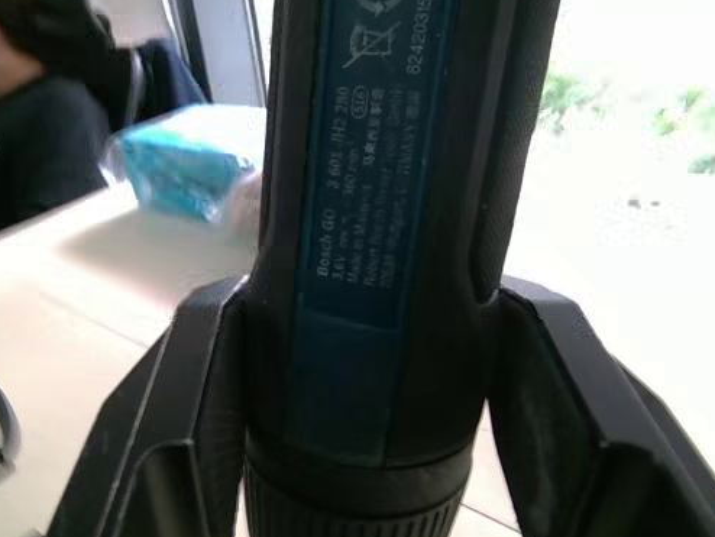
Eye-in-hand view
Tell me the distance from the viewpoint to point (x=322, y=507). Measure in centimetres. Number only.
8.0
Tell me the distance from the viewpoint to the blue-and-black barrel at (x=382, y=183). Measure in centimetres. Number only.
6.7
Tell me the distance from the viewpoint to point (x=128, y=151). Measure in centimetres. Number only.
63.7
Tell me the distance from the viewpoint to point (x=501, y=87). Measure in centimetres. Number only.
6.4
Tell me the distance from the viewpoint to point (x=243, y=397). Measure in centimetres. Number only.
8.3
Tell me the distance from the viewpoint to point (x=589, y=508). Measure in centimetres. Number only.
6.3
